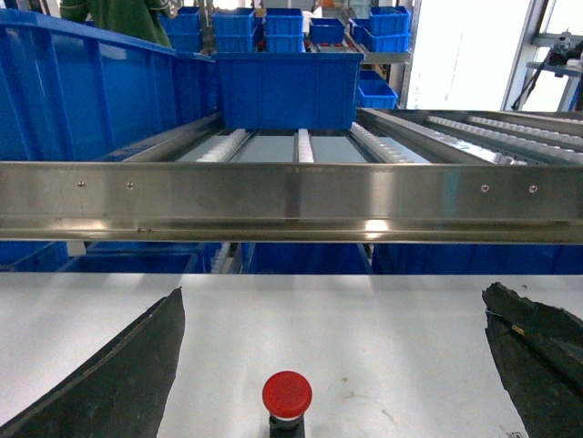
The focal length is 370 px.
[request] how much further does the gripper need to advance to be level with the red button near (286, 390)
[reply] Depth-wise, along the approach, the red button near (286, 390) lies in front of the fingers by 10 cm.
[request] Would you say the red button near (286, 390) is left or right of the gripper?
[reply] To center on the red button near (286, 390), the arm must translate left.
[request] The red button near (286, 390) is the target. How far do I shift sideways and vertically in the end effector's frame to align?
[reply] The in-plane displacement from the gripper axis to the red button near (286, 390) amounts to 2 cm to the left and 18 cm down.
